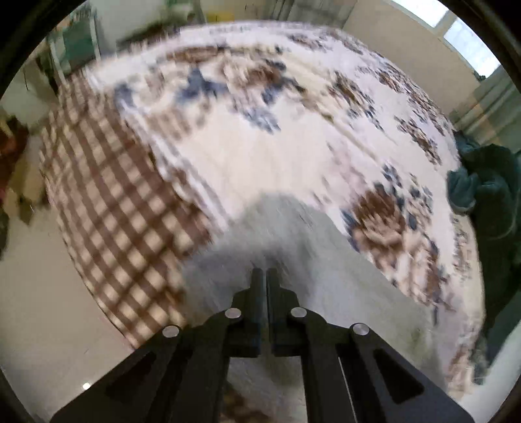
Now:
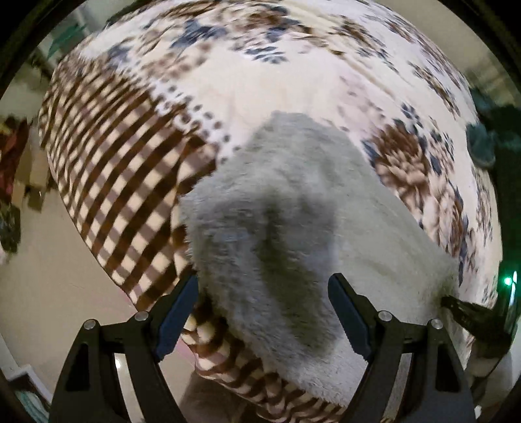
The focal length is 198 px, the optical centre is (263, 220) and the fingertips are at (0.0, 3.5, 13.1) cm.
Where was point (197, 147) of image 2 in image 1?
[195, 217]
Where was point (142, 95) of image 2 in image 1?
[146, 152]
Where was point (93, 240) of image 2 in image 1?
[94, 284]
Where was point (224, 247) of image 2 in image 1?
[216, 307]
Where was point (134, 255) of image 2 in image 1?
[136, 306]
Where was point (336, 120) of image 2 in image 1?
[320, 190]
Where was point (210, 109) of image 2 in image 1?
[208, 178]
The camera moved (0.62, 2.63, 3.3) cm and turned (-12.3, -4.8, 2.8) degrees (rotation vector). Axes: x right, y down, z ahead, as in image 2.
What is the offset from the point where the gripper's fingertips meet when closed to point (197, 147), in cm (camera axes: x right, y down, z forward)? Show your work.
Same point in image 1: (195, 217)
Lens distortion: too large to triangulate
Depth ≈ 18.0 cm
Right of the camera ≈ -6.5 cm
Down from the camera ≈ -7.3 cm
From the fingertips = (right, down, depth) − fingertips = (-6.5, -7.3, 18.0) − (0.0, 3.5, 13.1) = (-6.5, -10.8, 4.9) cm
Would the fingertips close on that exact spot? no
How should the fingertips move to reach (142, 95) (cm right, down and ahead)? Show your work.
Same point in image 1: (146, 152)
Lens distortion: too large to triangulate
Depth ≈ 17.9 cm
Right of the camera ≈ -15.4 cm
Down from the camera ≈ -16.0 cm
From the fingertips = (right, down, depth) − fingertips = (-15.4, -16.0, 17.9) − (0.0, 3.5, 13.1) = (-15.4, -19.5, 4.8) cm
Would the fingertips close on that exact spot? no
